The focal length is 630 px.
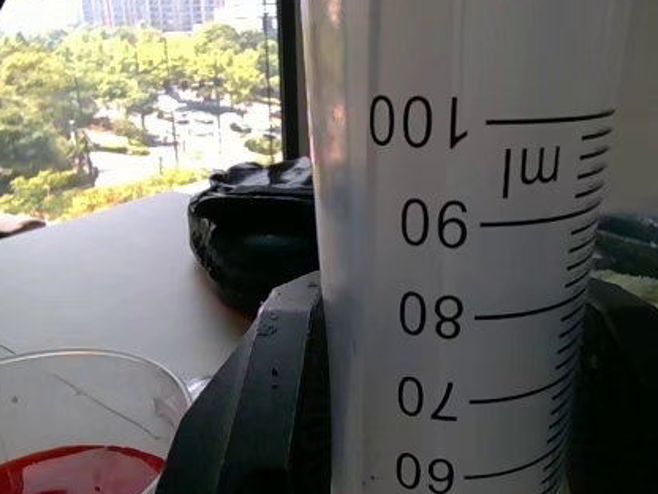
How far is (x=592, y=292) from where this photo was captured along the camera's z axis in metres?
0.08

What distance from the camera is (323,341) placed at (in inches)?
3.18

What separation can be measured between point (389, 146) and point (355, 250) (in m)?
0.01

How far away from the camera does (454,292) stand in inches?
2.65

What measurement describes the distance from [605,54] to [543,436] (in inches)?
1.75

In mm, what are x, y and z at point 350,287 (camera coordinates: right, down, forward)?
(3, 5, 74)

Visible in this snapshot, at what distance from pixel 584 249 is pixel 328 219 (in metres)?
0.03

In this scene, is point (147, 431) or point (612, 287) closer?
point (612, 287)

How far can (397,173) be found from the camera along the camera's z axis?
0.212 ft

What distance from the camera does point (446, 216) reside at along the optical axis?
0.212 ft

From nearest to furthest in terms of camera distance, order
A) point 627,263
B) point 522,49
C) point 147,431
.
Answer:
point 522,49, point 147,431, point 627,263

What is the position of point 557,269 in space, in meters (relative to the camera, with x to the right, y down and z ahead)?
(0.025, 0.003, 0.068)

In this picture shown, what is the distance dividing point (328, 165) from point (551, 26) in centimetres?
2.7

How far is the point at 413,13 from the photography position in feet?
0.20

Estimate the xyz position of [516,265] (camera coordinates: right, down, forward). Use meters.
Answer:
(0.020, 0.002, 0.066)

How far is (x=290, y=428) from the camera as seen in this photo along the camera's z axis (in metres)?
0.06

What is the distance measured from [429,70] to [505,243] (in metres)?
0.02

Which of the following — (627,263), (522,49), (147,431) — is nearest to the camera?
(522,49)

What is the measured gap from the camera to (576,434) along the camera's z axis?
7.8 centimetres

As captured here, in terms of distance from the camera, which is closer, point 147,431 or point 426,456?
point 426,456

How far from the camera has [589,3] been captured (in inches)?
2.41

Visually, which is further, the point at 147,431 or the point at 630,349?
the point at 147,431

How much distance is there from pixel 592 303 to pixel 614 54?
0.03 metres
